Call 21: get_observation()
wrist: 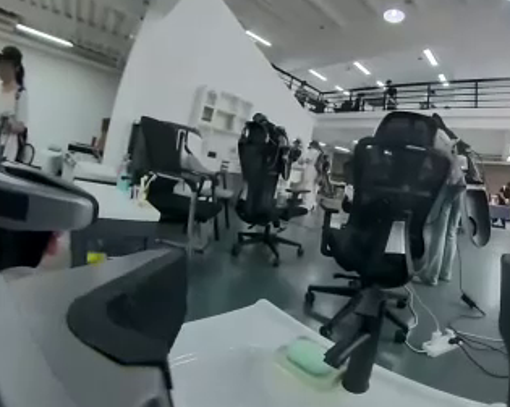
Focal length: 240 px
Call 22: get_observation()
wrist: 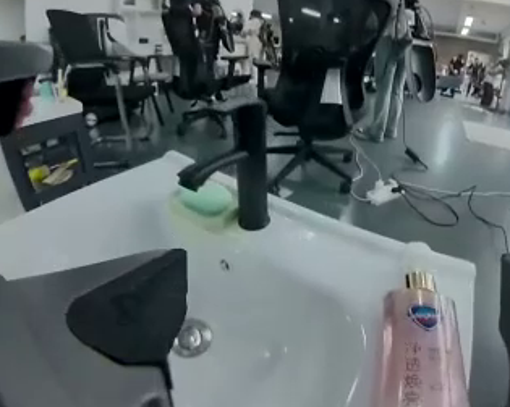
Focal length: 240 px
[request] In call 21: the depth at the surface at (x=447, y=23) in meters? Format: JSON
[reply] {"answer_m": 4.026}
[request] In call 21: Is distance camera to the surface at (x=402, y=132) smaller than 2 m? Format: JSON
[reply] {"answer": true}
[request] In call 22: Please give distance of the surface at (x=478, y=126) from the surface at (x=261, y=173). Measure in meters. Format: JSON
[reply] {"answer_m": 3.816}
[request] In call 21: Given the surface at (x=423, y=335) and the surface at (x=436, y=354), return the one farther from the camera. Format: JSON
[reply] {"answer": "surface at (x=423, y=335)"}
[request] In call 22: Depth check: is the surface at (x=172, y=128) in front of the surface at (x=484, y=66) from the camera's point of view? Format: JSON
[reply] {"answer": true}
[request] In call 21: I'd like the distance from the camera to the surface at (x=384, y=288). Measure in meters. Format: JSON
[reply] {"answer_m": 1.164}
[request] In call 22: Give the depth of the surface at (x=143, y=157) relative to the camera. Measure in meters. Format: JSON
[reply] {"answer_m": 1.833}
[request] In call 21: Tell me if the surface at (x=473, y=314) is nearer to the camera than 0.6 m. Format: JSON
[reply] {"answer": false}
